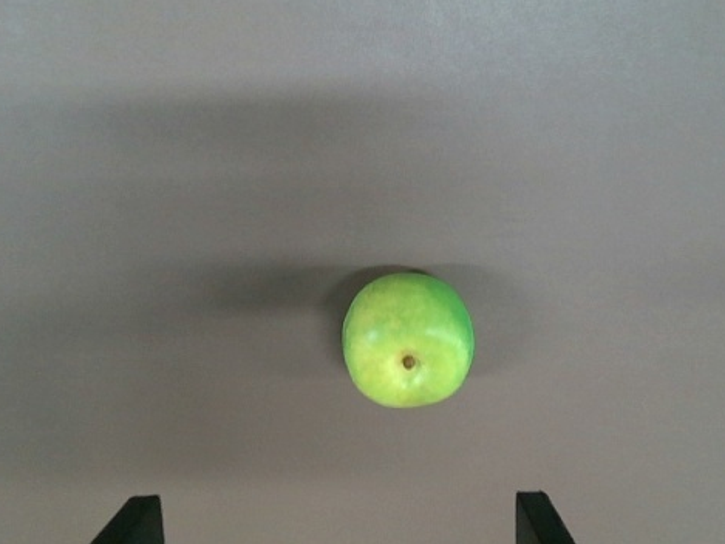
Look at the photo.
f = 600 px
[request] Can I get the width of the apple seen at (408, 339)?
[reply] Around 3.1 in across.
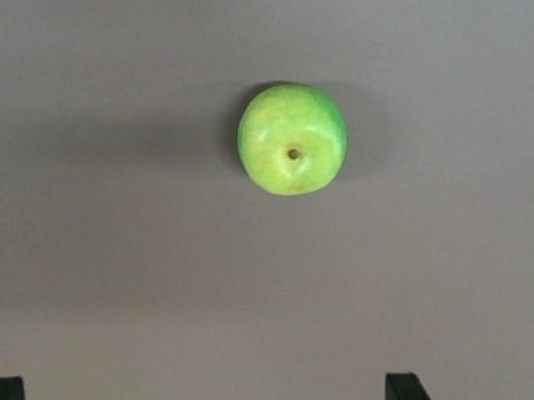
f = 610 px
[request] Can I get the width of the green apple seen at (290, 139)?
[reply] Around 3.1 in across.
